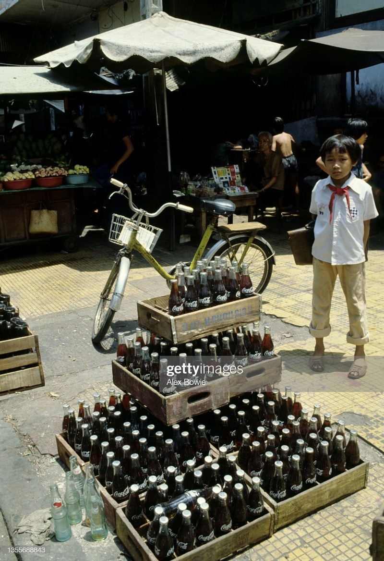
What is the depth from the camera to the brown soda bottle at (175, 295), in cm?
370.1
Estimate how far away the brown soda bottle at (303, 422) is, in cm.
334.6
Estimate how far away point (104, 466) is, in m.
3.125
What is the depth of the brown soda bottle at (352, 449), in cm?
317.4
